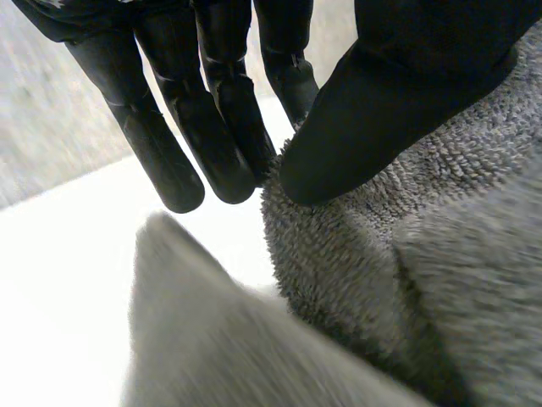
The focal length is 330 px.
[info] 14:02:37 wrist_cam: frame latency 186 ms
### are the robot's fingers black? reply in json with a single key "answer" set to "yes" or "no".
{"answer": "yes"}

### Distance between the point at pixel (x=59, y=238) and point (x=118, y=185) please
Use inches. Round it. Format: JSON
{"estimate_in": 6}

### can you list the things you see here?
a black robot hand, fuzzy grey fabric, a white surface and a blurry speckled grey-beige background.

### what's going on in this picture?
a black robotic hand is reaching down to a fuzzy grey cloth over a bright white surface.

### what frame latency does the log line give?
186 ms

